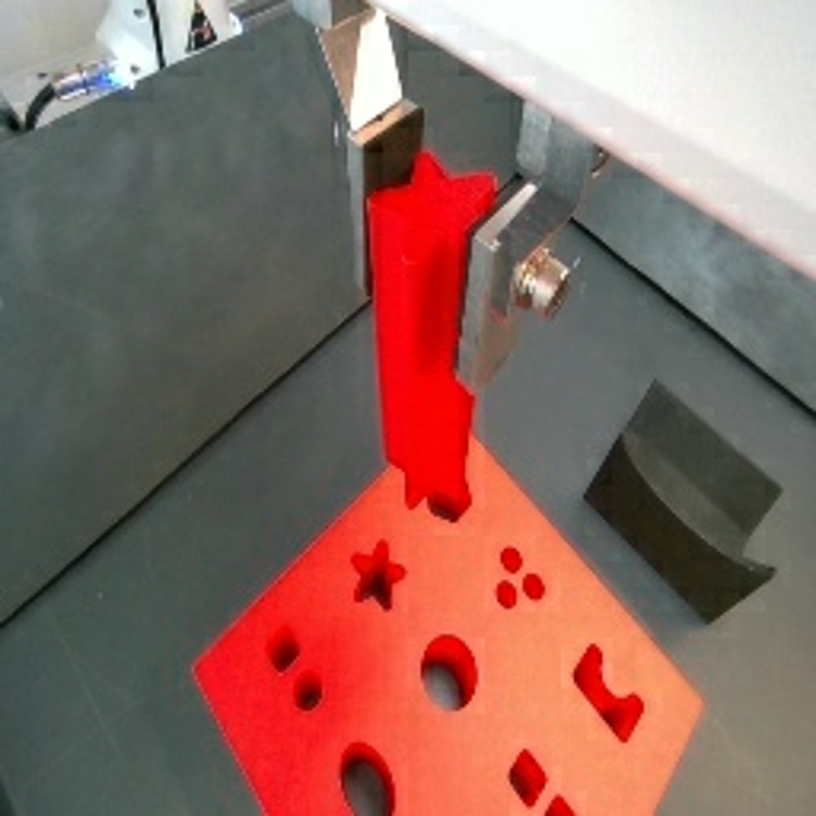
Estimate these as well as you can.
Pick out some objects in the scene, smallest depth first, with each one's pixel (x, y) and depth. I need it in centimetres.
red board with holes: [476, 664], 31.4 cm
black curved block: [670, 482], 44.0 cm

